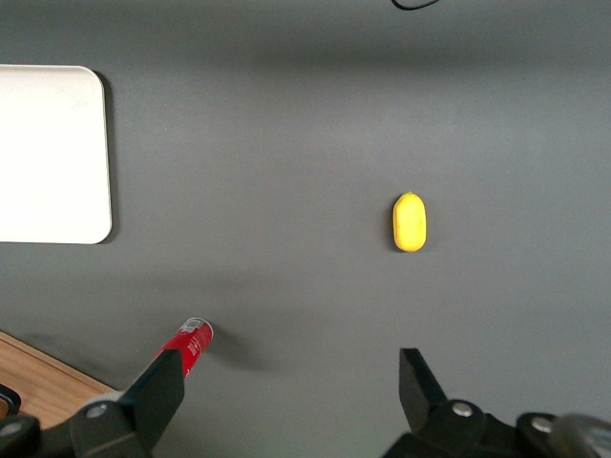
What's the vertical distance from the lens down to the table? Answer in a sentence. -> The camera is 22.3 in above the table.
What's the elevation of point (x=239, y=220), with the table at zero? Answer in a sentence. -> Measured up from the table, point (x=239, y=220) is at 0.0 in.
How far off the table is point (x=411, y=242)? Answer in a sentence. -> Measured up from the table, point (x=411, y=242) is at 1.9 in.
